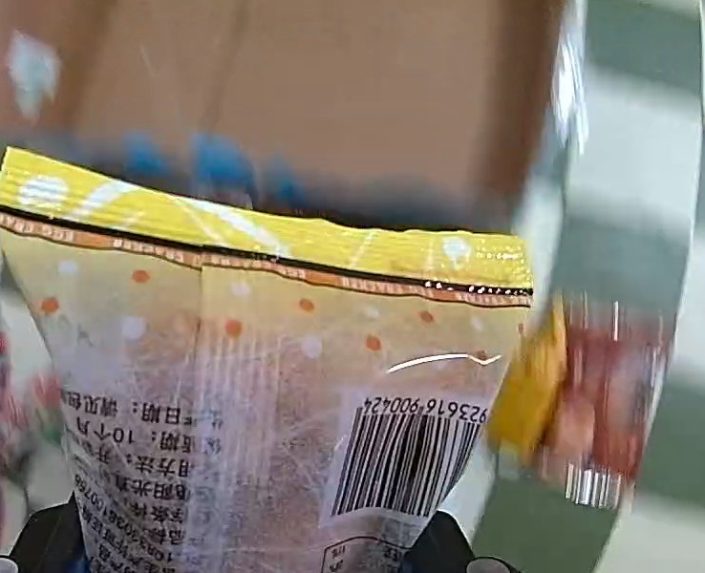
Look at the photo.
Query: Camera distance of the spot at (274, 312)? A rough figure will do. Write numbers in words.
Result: Seven centimetres
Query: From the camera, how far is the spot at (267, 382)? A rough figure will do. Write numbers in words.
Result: Seven centimetres
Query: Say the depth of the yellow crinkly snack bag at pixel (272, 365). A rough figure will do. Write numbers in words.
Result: Seven centimetres
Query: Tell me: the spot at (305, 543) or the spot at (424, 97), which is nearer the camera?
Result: The spot at (305, 543)
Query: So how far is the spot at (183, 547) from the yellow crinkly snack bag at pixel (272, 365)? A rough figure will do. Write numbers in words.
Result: Three centimetres
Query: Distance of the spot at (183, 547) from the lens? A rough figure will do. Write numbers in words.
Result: Eight centimetres
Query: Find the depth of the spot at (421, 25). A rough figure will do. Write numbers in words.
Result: Thirty-four centimetres
